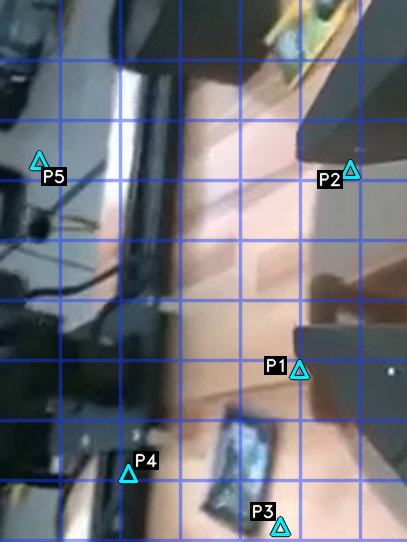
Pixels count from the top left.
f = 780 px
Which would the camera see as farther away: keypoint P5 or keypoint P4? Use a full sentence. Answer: Between keypoint P5 and keypoint P4, the object deeper in the scene is keypoint P5.
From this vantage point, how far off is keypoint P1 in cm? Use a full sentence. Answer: The distance from the camera to keypoint P1 is 47.6 cm.
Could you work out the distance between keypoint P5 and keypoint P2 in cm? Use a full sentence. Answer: Measured point to point, keypoint P5 and keypoint P2 are 410.4 cm apart.
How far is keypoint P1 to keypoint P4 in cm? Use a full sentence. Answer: The Euclidean distance from keypoint P1 to keypoint P4 measures 20.5 cm.
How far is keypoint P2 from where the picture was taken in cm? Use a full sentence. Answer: From the viewpoint of this photo, keypoint P2 is 47.8 cm away.
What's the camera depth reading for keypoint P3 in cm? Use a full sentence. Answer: The camera is separated from keypoint P3 by 45.8 cm.
